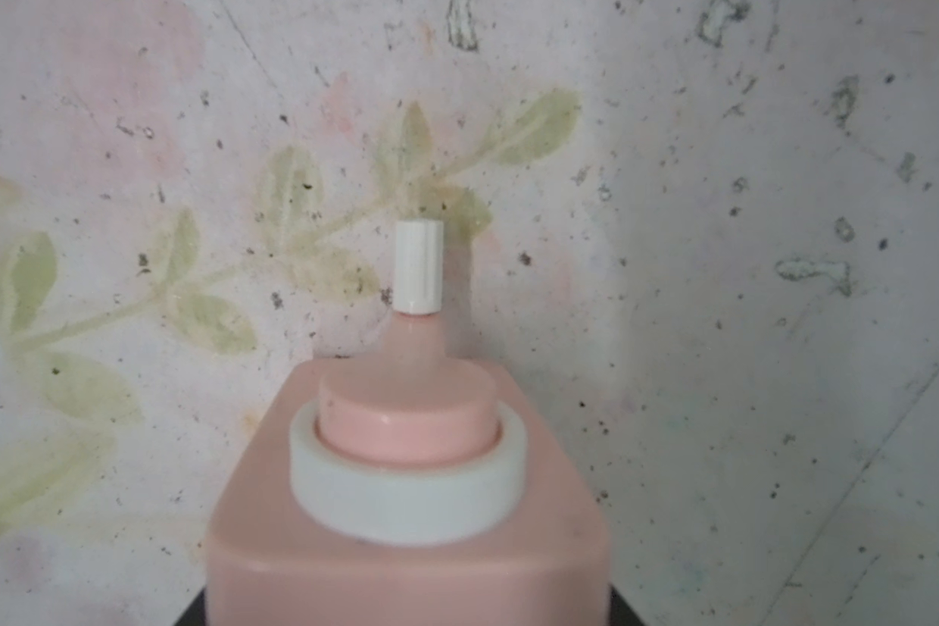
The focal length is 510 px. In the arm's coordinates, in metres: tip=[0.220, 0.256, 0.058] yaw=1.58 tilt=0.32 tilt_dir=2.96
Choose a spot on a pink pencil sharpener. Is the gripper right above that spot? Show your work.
Pink pencil sharpener: at (409, 600)
Going straight down, the gripper lands at: (389, 458)
Error right in the image ≈ -0.002 m
Error up in the image ≈ 0.020 m (as if seen from straight overhead; perspective puts the point's pixel below the landing spot)
Image right, in the arm's axes = (cos(yaw), sin(yaw)) = (cos(1.58), sin(1.58)) = (-0.009, 1.000)
Image up, in the arm's axes = (-sin(yaw), cos(yaw)) = (-1.000, -0.009)
Move = error right * image right + error up * image up = -0.002 * (-0.009, 1.000) + 0.020 * (-1.000, -0.009) = (-0.020, -0.002) m
New position = tip + move = (0.220, 0.256) + (-0.020, -0.002) = (0.200, 0.254) m
Distance to move = sqrt((-0.020)^2 + (-0.002)^2) = 0.02010 m
Lined up (within 0.02 m)? 0.02010 >= 0.02, so no
